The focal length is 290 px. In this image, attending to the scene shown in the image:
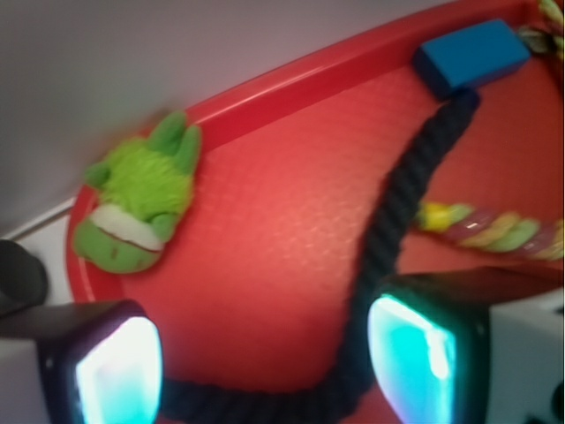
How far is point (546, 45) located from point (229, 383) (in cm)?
24.4

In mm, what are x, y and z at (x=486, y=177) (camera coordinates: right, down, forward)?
(104, -18, 132)

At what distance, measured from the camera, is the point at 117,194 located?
0.117m

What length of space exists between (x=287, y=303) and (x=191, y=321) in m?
0.044

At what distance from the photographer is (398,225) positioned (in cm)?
11.9

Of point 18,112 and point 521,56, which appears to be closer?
point 18,112

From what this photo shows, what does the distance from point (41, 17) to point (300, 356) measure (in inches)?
5.95

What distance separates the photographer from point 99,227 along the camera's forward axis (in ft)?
0.379

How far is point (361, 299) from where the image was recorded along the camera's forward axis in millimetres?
116

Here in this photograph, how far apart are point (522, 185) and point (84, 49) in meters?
0.192

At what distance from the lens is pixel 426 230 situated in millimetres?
127

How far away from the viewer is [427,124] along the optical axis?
0.429ft

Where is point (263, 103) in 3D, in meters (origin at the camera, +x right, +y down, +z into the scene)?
(-0.002, -0.055, 0.141)

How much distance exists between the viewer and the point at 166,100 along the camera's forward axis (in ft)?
0.420

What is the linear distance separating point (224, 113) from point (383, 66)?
0.086 metres

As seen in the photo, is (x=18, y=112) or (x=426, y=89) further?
(x=426, y=89)

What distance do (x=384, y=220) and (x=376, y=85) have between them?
0.250ft

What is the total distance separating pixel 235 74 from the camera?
0.435ft

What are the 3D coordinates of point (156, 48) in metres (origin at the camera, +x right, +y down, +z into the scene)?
(-0.041, -0.062, 0.104)

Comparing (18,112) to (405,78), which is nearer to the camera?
(18,112)

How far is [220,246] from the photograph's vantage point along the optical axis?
13.6 cm
